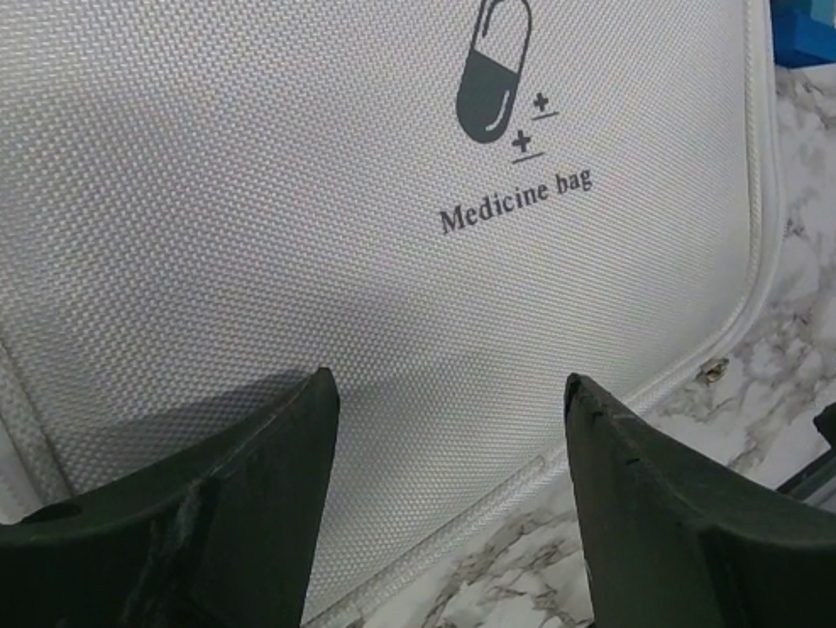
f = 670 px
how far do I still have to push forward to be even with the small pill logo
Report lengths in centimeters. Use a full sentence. Along the tool axis, the small pill logo sits beyond the tool tip by 7.4cm.
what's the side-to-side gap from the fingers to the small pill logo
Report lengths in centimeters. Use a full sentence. I need to move sideways to line up with the small pill logo, and the move is 1.4cm to the right.
